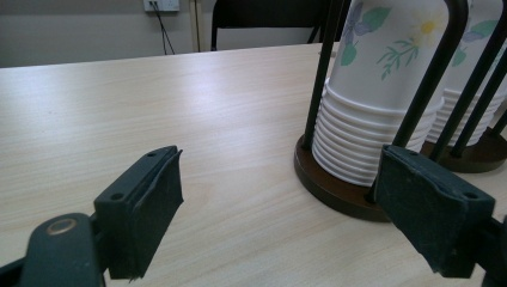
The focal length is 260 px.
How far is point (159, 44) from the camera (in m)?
1.388
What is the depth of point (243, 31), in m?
1.474
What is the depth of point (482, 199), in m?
0.058
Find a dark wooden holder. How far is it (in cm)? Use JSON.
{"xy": [342, 194], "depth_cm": 16.7}
